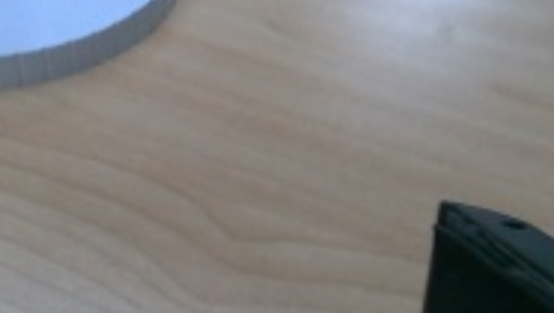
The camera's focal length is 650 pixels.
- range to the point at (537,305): 0.08 metres
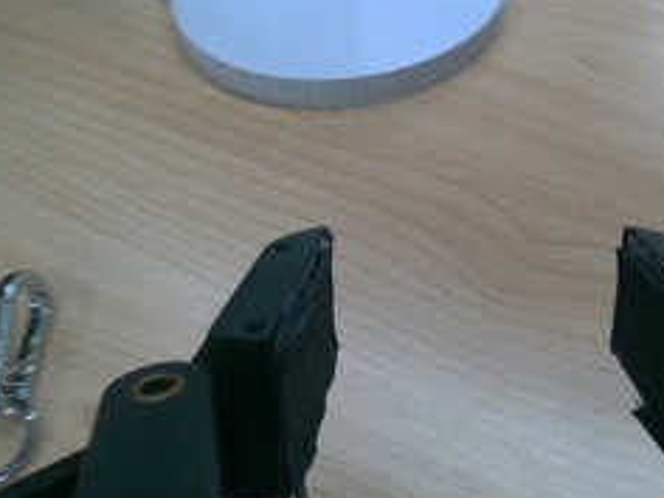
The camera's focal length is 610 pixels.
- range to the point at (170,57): 0.31 metres
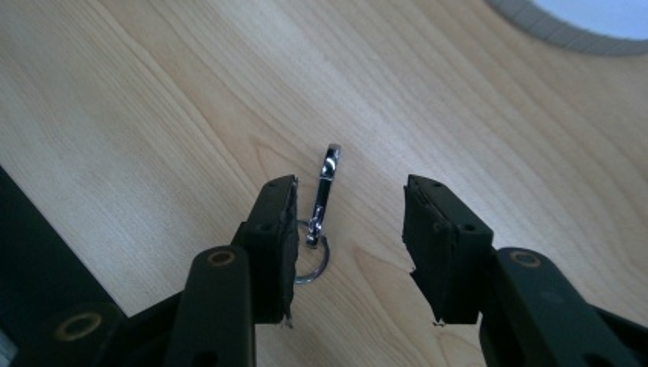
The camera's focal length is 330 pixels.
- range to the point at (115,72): 0.17 metres
